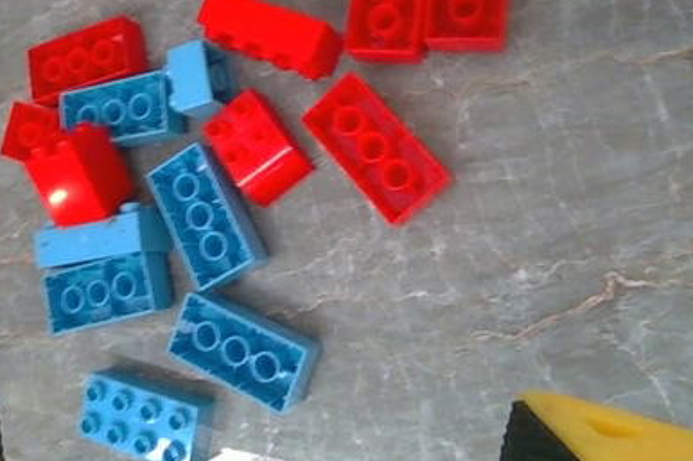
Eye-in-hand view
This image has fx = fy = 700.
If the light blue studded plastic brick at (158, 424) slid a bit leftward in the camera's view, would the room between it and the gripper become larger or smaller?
larger
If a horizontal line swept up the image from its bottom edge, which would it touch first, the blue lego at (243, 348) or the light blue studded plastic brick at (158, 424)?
the light blue studded plastic brick
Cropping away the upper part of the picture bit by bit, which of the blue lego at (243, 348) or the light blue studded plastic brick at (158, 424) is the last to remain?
the light blue studded plastic brick
